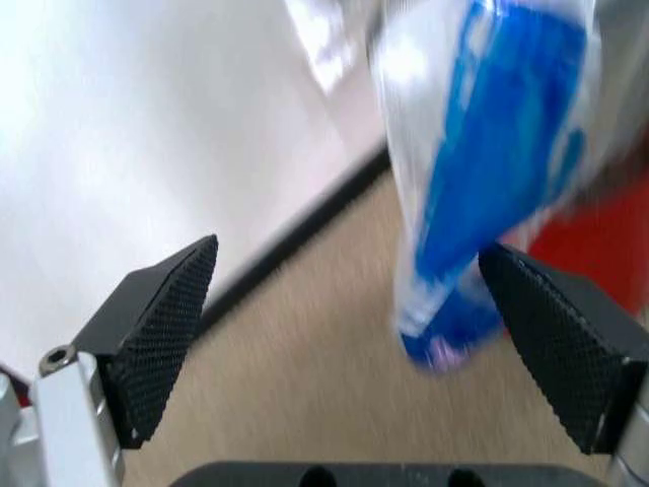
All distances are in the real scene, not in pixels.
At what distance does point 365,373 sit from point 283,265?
265 millimetres

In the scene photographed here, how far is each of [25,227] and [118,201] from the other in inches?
5.14

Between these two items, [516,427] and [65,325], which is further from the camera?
[65,325]

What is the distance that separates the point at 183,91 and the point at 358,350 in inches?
14.93

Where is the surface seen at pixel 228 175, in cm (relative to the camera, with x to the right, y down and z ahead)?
(-15.7, -8.9, 54.8)

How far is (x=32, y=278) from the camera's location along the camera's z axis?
1.694 ft

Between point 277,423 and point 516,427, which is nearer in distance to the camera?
point 516,427

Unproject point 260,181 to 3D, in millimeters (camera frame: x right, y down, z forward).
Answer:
(-108, -84, 568)

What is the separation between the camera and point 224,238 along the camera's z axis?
1.915 ft

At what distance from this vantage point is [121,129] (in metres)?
0.477

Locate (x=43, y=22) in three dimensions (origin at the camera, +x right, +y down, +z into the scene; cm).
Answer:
(-35.2, -21.0, 40.9)

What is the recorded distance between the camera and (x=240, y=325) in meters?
0.601

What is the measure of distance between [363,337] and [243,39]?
0.368m

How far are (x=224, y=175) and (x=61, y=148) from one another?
0.743 feet

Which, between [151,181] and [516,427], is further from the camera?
[151,181]

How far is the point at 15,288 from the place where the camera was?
0.514 meters

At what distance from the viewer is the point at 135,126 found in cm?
48.2

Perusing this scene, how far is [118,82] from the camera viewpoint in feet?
1.492

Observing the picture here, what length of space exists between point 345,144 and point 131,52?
0.342 metres

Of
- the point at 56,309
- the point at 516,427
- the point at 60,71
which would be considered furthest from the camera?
the point at 56,309

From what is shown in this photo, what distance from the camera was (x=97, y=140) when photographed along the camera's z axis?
18.65 inches

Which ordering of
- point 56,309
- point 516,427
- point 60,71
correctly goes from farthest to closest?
point 56,309
point 60,71
point 516,427

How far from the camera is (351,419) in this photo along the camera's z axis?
0.392 meters
